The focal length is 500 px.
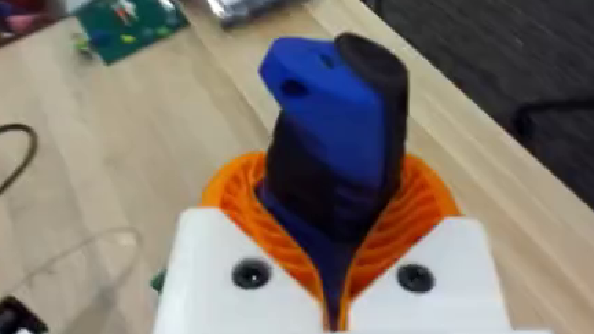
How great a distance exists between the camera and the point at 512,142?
2.296ft

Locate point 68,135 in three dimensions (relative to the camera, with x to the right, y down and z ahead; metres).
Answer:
(-0.352, -0.049, 0.789)

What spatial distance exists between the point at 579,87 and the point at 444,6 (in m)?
0.690

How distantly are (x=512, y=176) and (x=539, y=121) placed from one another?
1.326 metres

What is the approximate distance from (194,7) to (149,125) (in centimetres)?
26.9

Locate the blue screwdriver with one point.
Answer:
[333, 113]

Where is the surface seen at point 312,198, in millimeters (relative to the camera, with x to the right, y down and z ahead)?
(6, 11, 173)

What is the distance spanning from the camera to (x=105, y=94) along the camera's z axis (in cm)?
82.8

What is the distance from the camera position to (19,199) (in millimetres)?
732

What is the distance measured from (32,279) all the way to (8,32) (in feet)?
2.168

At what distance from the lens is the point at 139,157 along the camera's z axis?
0.748m

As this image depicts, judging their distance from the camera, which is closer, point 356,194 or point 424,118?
point 356,194

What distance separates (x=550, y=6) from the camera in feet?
7.120

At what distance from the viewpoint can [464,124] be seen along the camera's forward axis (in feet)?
2.374

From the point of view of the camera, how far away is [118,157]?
0.753 metres

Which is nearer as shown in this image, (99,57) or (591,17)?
(99,57)

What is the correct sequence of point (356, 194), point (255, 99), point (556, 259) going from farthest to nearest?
point (255, 99), point (556, 259), point (356, 194)

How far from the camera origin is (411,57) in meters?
0.784
